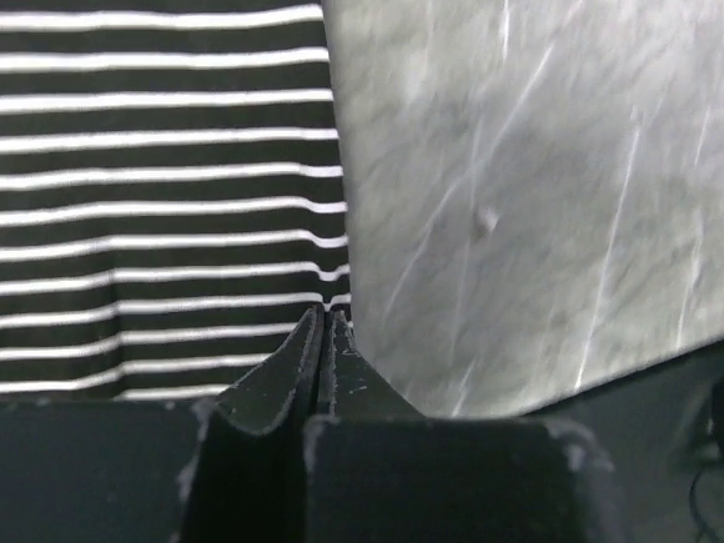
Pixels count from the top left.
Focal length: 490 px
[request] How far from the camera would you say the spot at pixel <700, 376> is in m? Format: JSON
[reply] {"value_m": 0.188}
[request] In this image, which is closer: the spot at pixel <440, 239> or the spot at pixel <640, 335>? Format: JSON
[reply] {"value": "spot at pixel <440, 239>"}
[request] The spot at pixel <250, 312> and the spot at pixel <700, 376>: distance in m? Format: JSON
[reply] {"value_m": 0.170}
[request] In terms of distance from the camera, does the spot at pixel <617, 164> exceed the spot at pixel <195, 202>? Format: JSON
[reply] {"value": true}
